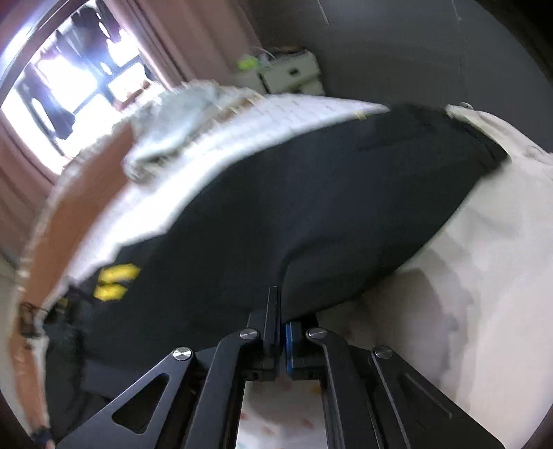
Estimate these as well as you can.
extra depth of the surface at (137, 82) over the surface at (347, 70): 376 millimetres
the surface at (167, 309) to the surface at (137, 82) straight line: 2181 millimetres
camera-to-surface at (404, 244) distance: 108 millimetres
distance between the surface at (295, 148) and the surface at (347, 70): 1109 millimetres
more distant of the surface at (230, 325) / the surface at (433, 99): the surface at (433, 99)
more remote of the surface at (167, 309) and the surface at (295, 148): the surface at (295, 148)
point-to-point distance the surface at (230, 325)–the surface at (404, 244): 113 millimetres
